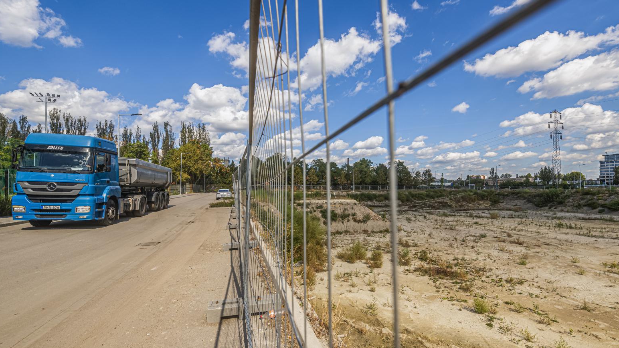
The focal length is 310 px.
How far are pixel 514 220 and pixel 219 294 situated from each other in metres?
24.3

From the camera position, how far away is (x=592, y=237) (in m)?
14.2

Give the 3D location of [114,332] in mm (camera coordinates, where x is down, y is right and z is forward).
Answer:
(1775, -2183, 3457)

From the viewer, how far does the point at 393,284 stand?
1.64ft

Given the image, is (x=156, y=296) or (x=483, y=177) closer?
(x=156, y=296)

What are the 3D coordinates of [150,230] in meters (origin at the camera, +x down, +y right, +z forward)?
(1.93, -5.36, 10.45)

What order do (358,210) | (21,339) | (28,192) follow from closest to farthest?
(21,339), (28,192), (358,210)

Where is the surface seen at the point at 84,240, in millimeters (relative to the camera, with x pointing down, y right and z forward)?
(1819, -6107, 8394)

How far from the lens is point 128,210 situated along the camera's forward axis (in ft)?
44.0

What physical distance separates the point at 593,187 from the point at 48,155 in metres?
58.5

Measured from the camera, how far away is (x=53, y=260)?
21.0ft

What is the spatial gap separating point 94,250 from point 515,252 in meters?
13.2

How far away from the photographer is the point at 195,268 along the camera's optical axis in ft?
19.7

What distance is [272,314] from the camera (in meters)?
2.91

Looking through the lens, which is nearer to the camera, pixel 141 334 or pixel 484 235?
pixel 141 334

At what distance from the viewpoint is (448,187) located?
52399 millimetres

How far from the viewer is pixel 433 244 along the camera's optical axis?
12.9 metres

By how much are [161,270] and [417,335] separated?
15.1ft

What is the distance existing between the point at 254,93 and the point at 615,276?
34.9ft

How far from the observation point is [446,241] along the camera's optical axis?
45.0ft

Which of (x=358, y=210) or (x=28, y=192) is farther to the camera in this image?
(x=358, y=210)

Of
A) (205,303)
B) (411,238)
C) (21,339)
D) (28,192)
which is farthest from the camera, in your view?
(411,238)

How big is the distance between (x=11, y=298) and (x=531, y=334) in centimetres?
780
